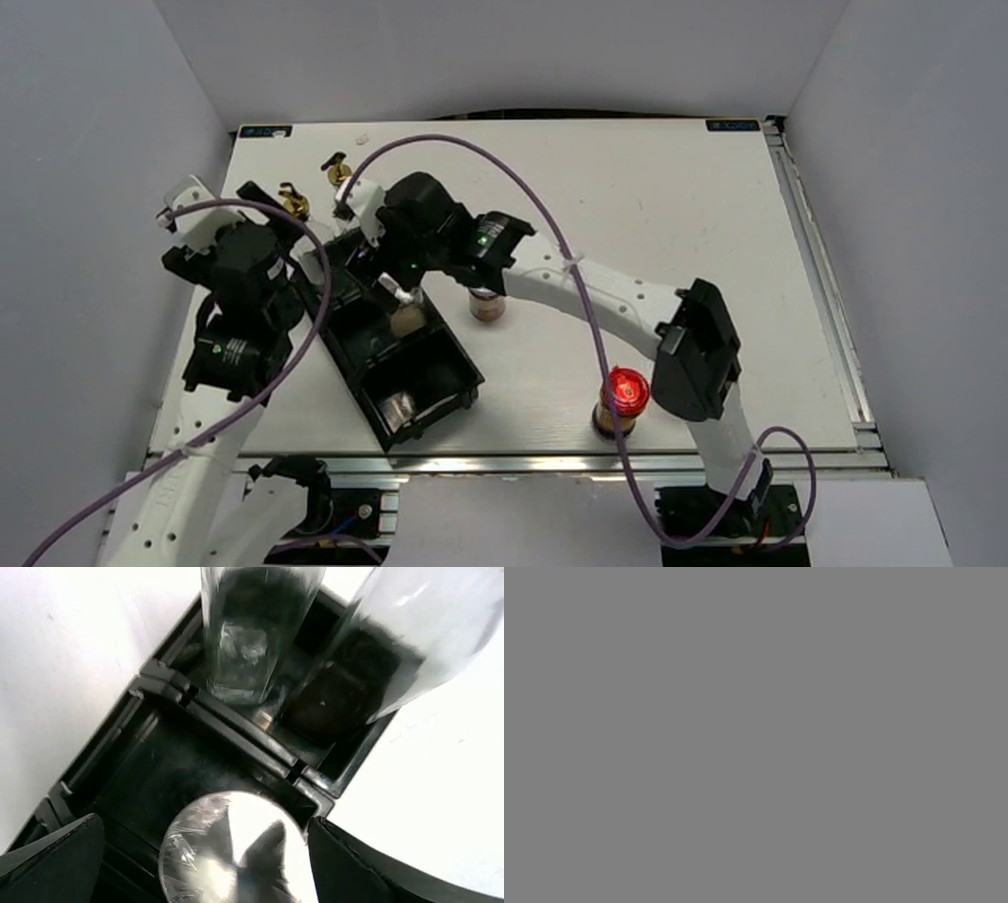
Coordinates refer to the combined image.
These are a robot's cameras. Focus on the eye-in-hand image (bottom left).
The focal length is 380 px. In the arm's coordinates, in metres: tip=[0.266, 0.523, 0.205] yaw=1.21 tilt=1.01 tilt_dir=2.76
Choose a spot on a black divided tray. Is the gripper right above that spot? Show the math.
Black divided tray: at (231, 736)
Spot straight below the gripper: (206, 823)
Offset right in the picture ≈ 0.016 m
Offset up in the picture ≈ 0.060 m
Picture right, in the arm's axes = (cos(yaw), sin(yaw)) = (cos(1.21), sin(1.21)) = (0.353, 0.936)
Picture up, in the arm's axes = (-sin(yaw), cos(yaw)) = (-0.936, 0.353)
Move = offset right · picture right + offset up · picture up = 0.016 · (0.353, 0.936) + 0.060 · (-0.936, 0.353) = (-0.051, 0.036) m
Target = tip + move = (0.266, 0.523) + (-0.051, 0.036) = (0.215, 0.559) m
Length of the move = √((-0.051)² + 0.036²) = 0.062 m
Lined up (within 0.02 m)? 0.062 ≥ 0.02, so no
